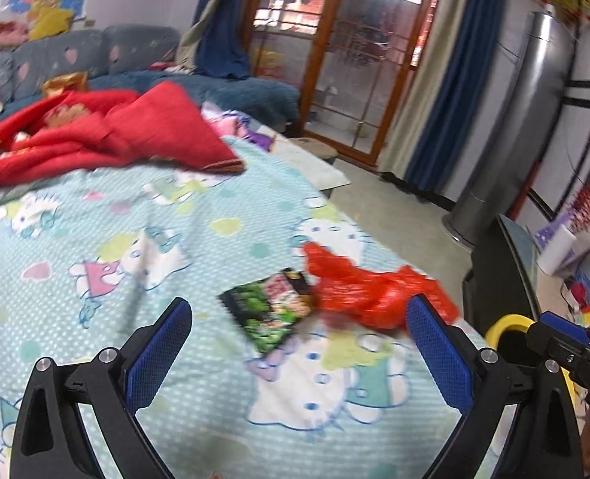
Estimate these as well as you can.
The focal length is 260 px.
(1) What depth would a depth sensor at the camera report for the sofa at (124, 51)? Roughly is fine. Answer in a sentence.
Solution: The camera's distance to the sofa at (124, 51) comes out to 1.6 meters.
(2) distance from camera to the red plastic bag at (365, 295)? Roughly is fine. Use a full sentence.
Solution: Relative to the camera, the red plastic bag at (365, 295) sits at a depth of 0.2 meters.
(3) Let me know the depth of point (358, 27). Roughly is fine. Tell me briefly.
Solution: The distance between the lens and point (358, 27) is 1.7 meters.
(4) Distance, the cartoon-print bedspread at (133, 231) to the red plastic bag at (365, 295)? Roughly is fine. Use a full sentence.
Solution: Taking depth into account, the cartoon-print bedspread at (133, 231) and the red plastic bag at (365, 295) are 0.2 meters apart.
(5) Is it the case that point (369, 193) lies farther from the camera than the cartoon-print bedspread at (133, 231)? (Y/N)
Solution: Y.
